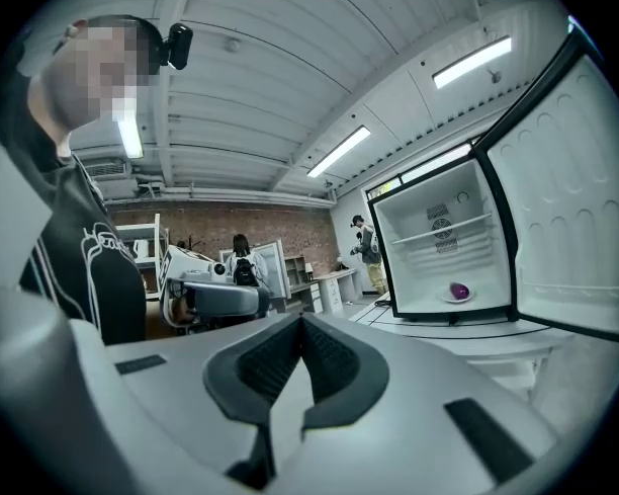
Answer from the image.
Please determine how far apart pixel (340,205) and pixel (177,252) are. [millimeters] 4317 mm
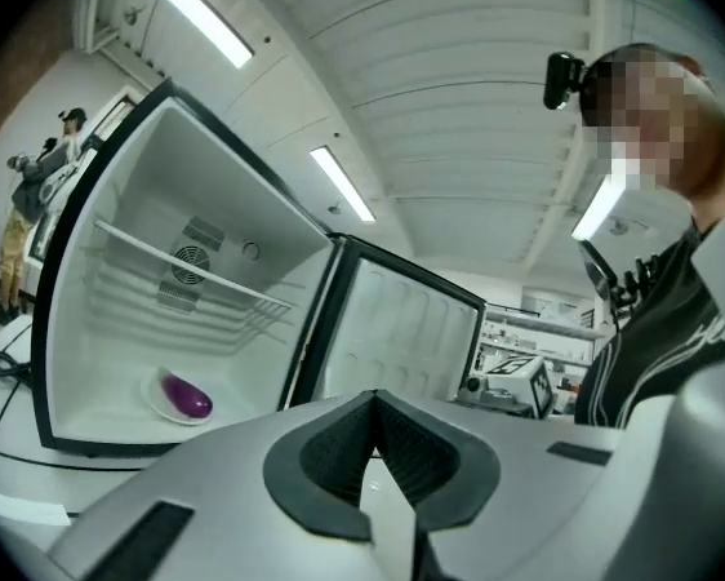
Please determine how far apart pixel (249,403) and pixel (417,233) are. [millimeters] 3347 mm
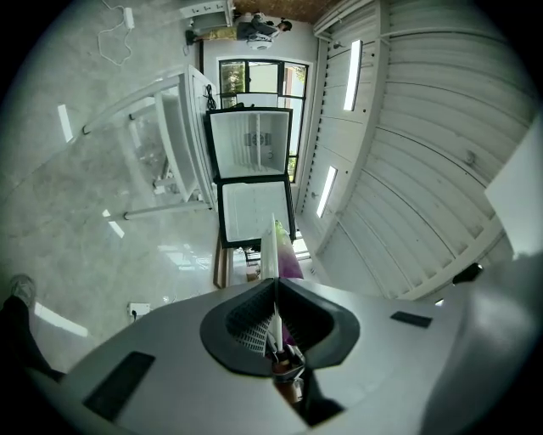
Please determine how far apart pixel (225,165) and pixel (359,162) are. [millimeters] 2131 mm
